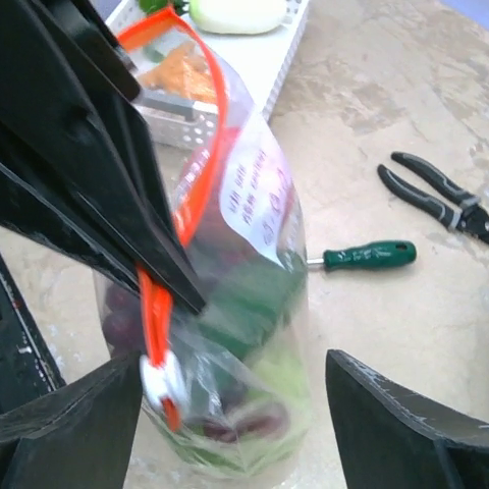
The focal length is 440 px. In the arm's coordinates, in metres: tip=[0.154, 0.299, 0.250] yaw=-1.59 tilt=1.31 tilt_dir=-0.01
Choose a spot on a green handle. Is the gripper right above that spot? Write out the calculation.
Green handle: at (380, 255)
Going straight down, the gripper lands at: (241, 459)
Offset right in the picture ≈ 0.133 m
Offset up in the picture ≈ 0.171 m
Picture right, in the arm's axes = (cos(yaw), sin(yaw)) = (cos(-1.59), sin(-1.59)) = (-0.019, -1.000)
Picture up, in the arm's axes = (-sin(yaw), cos(yaw)) = (1.000, -0.019)
Move = offset right × picture right + offset up × picture up = 0.133 × (-0.019, -1.000) + 0.171 × (1.000, -0.019) = (0.168, -0.136) m
Target = tip + move = (0.154, 0.299) + (0.168, -0.136) = (0.322, 0.163) m
Distance to move = √(0.168² + (-0.136)²) = 0.216 m
Lined up (within 0.02 m)? 0.216 ≥ 0.02, so no
